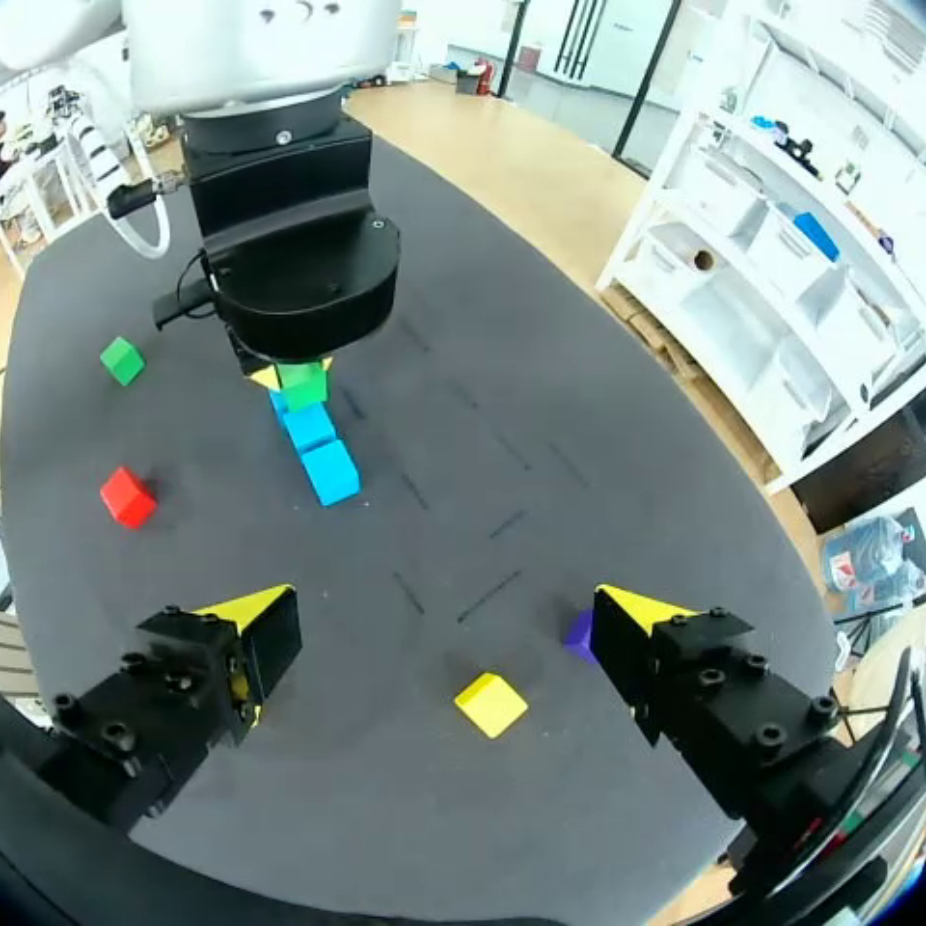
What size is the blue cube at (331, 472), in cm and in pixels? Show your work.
True size ≈ 3.9 cm
Edge pixels: (320, 446), (344, 499)
Size in pixels = √((344 − 320)² + (499 − 446)²) = 58 px
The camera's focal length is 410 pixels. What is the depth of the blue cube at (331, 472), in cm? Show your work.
Distance = focal length × true size / size in pixels = 410 × 3.9 / 58 = 27.6 cm
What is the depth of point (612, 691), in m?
0.242
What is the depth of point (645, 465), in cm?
33.3
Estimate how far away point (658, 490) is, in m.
0.324
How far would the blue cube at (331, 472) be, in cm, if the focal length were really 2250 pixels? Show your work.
Distance = focal length × true size / size in pixels = 2250 × 3.9 / 58 = 151.3 cm
